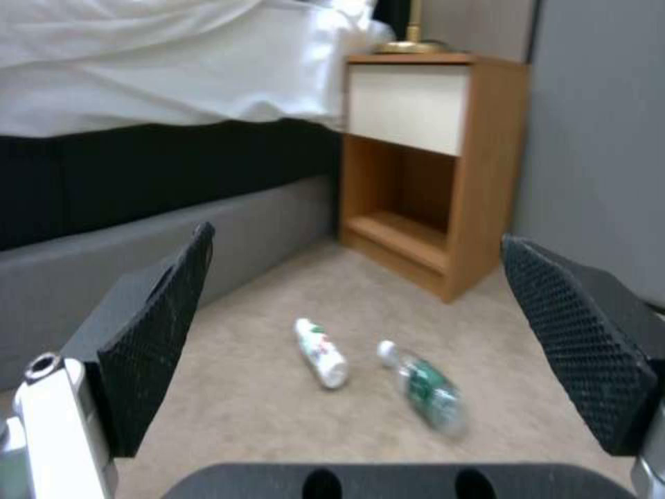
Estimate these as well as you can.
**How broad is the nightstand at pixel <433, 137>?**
Approx. 495 millimetres

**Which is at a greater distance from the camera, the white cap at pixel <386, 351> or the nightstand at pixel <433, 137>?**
The nightstand

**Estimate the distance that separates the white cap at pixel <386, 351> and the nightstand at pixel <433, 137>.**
Approx. 399 millimetres

